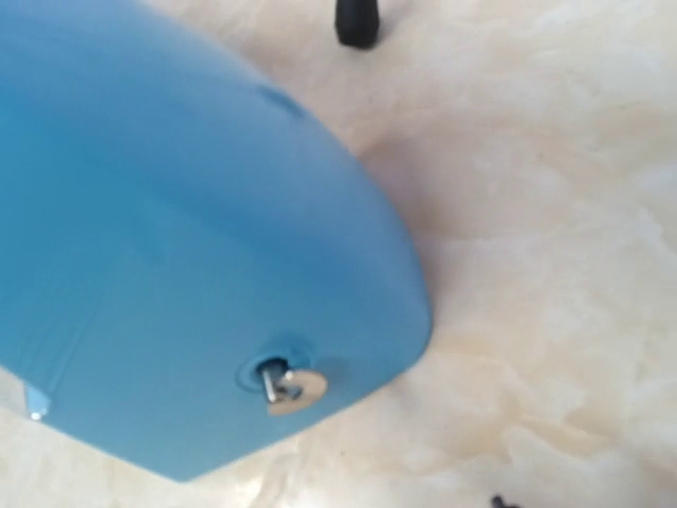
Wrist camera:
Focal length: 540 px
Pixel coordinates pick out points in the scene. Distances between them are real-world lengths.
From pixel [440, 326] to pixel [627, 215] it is 64 millimetres.
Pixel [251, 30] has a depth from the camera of 280 millimetres.
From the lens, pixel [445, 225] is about 172 millimetres away.
